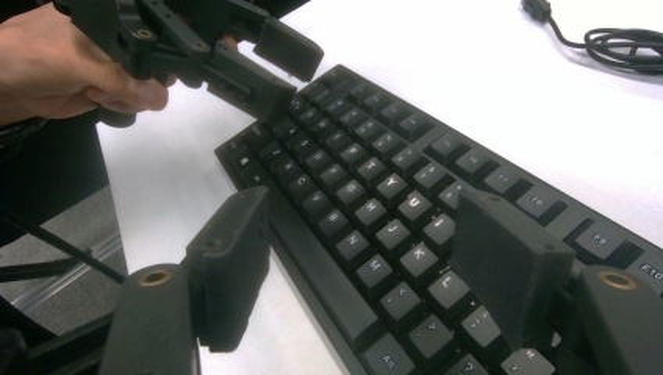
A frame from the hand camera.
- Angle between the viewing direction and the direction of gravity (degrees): 42
